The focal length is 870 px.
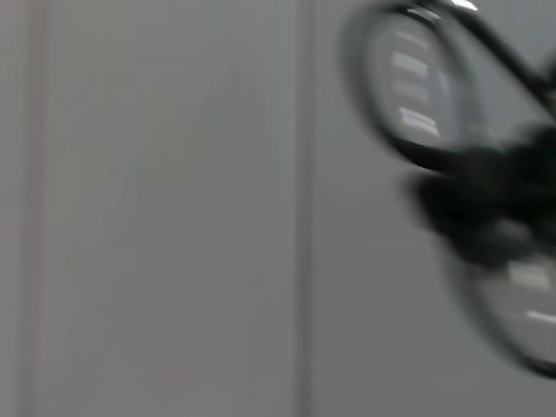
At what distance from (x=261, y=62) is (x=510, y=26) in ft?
0.72

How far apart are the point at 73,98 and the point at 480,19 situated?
0.41 meters

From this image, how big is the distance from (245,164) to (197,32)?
0.13 m

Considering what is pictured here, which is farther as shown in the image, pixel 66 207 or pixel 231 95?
pixel 231 95

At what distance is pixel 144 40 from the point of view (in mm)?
602

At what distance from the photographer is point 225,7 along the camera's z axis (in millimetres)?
709

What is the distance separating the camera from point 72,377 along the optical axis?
0.54 meters

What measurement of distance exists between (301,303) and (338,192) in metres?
0.11

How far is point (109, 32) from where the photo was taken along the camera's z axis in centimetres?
56.5

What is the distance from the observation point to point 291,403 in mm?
821

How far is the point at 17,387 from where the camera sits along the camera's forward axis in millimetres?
490

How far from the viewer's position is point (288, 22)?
81.6 centimetres

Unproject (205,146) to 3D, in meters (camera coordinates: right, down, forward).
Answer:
(-0.057, -0.048, 0.682)

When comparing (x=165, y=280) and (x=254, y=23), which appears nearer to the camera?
(x=165, y=280)

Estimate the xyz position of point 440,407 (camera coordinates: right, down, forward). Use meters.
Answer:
(0.140, 0.172, 0.785)

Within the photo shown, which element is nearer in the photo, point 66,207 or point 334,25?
point 66,207

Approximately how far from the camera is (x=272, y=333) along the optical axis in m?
0.80
